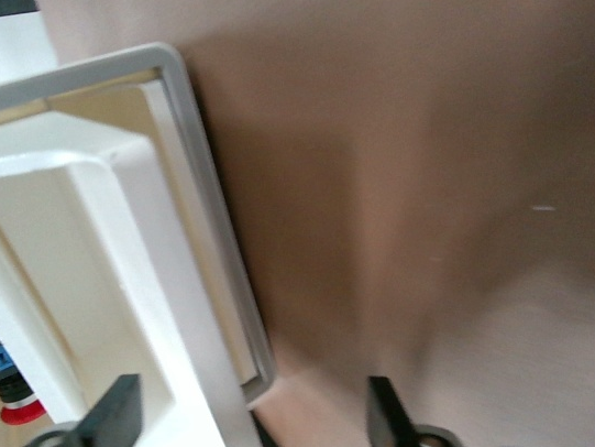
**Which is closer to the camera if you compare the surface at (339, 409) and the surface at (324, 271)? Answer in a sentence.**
Checking the surface at (339, 409) against the surface at (324, 271), the one with less depth is the surface at (324, 271).

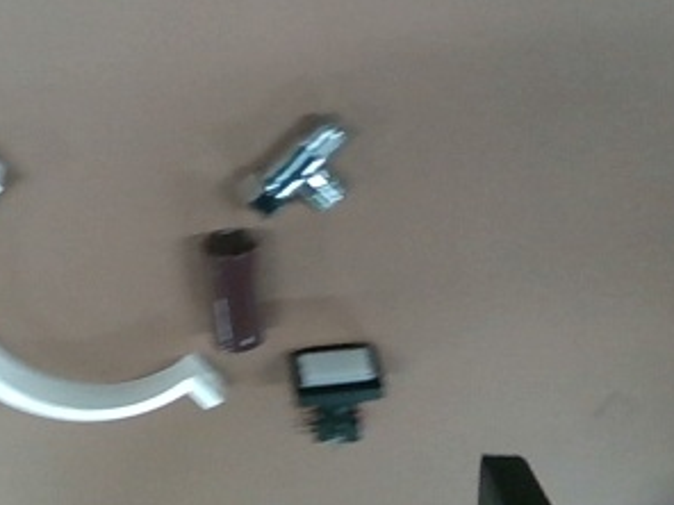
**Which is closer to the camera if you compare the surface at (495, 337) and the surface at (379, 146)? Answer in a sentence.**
Checking the surface at (495, 337) against the surface at (379, 146), the one with less depth is the surface at (379, 146).

